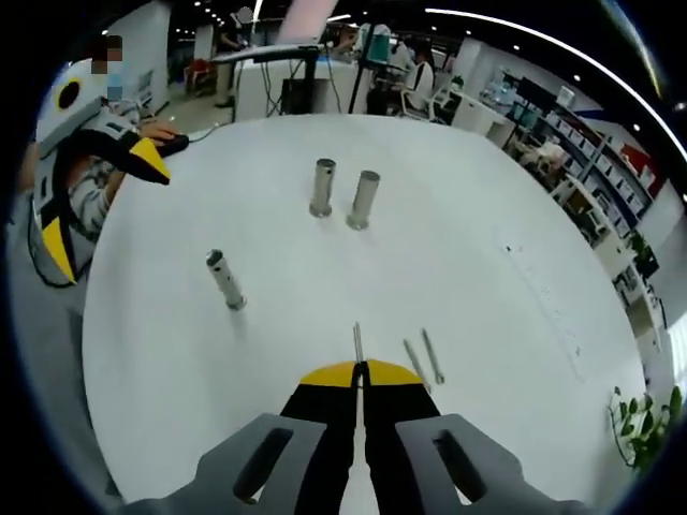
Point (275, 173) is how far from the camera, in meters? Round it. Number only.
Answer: 0.29
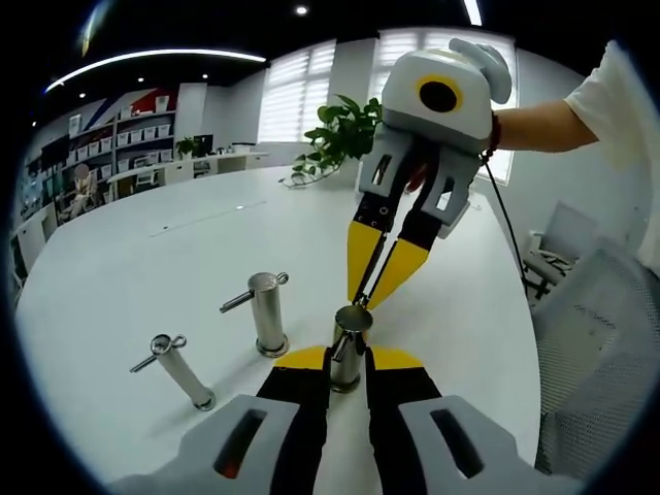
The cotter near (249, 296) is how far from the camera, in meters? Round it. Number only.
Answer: 0.12
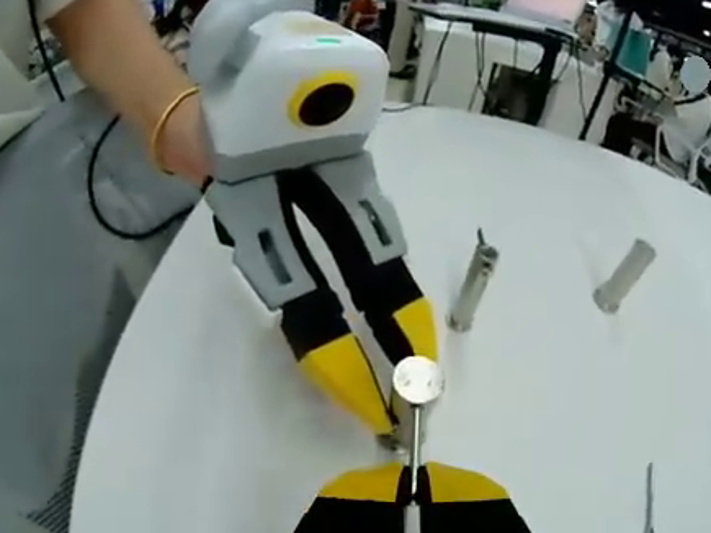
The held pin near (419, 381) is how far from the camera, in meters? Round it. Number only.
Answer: 0.12
